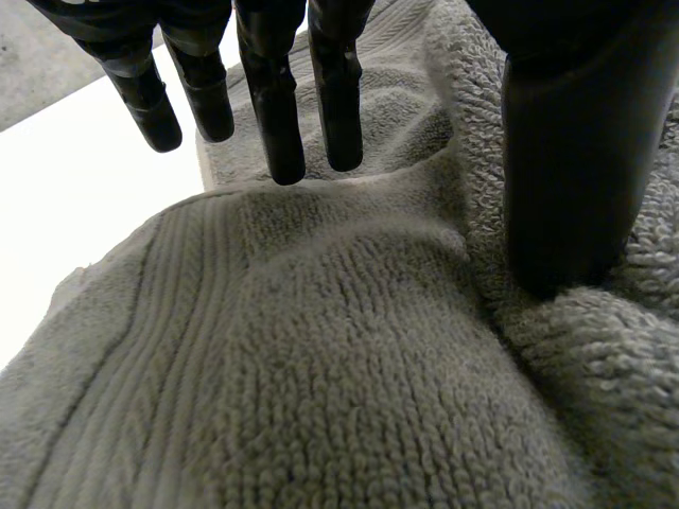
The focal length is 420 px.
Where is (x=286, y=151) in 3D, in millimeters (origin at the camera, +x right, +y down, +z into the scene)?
(-18, -36, 140)

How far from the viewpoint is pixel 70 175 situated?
38.4 centimetres

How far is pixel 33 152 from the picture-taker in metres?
0.449

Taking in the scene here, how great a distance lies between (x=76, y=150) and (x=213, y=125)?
0.353 m

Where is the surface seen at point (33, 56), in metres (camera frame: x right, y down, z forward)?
(-0.417, -0.274, 0.561)

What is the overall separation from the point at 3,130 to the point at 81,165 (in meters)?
0.249

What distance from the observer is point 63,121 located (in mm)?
512

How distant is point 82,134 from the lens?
0.462 metres

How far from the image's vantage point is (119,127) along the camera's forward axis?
45.3cm

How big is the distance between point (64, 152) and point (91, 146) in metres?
0.033

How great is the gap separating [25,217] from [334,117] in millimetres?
327

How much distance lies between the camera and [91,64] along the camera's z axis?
63.0 cm

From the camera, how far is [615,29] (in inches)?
2.42

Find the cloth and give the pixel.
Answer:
(350, 371)

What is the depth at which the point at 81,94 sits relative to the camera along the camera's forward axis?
590 millimetres
